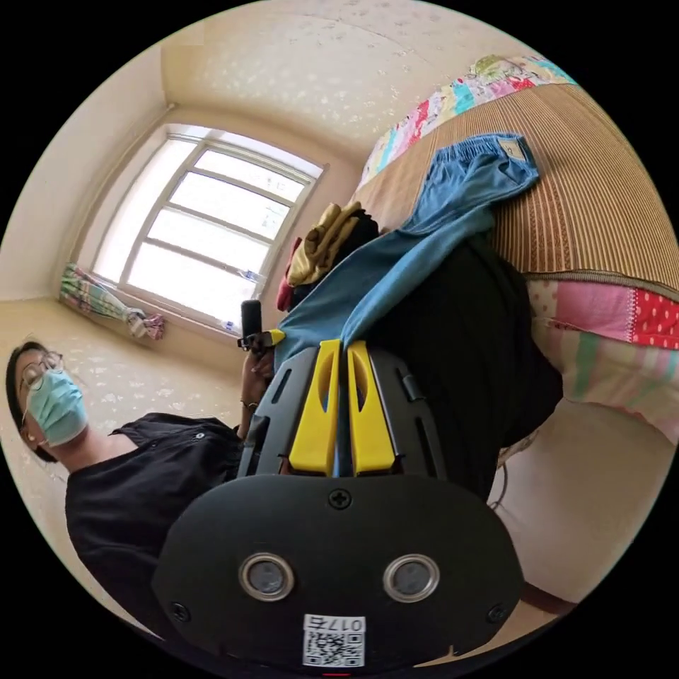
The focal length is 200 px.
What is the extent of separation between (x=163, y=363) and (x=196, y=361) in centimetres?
30.8

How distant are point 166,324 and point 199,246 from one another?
785mm

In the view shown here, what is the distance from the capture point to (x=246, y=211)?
1559mm

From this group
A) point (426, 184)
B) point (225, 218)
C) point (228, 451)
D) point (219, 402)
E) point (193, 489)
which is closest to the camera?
point (193, 489)

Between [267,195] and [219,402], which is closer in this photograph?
[219,402]

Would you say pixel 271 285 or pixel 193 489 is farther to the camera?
pixel 271 285

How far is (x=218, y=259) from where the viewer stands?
5.075ft

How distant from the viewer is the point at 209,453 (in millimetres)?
270

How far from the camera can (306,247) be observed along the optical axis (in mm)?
553

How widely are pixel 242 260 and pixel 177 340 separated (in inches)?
36.69

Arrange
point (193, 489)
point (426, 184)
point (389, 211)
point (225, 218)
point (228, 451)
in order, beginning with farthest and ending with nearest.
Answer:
1. point (225, 218)
2. point (389, 211)
3. point (426, 184)
4. point (228, 451)
5. point (193, 489)

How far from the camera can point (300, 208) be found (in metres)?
1.55

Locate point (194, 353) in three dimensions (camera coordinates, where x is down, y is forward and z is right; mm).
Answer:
(75, 1432, -1244)

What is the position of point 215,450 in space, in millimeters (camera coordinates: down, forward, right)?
(188, 286, -223)

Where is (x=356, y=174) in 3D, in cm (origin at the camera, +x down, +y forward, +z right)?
(-180.6, 162.8, 18.9)

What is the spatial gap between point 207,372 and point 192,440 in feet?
4.52

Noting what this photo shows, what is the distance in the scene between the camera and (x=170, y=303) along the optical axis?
140.0 centimetres

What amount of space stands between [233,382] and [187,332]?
23.48 inches

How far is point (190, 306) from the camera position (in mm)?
1509

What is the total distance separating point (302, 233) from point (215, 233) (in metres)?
0.86

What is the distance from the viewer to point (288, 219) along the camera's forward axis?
1.71 meters

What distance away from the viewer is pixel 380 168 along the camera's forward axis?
925mm

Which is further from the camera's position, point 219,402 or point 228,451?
point 219,402
